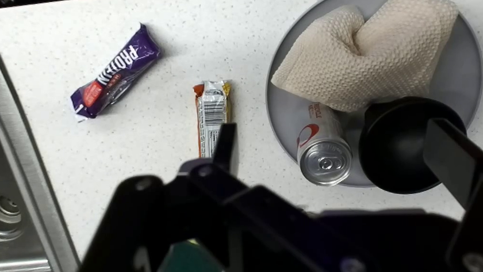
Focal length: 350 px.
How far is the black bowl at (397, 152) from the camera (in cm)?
42.1
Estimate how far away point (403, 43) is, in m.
0.363
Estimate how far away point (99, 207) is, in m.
0.502
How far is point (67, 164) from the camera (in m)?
0.481
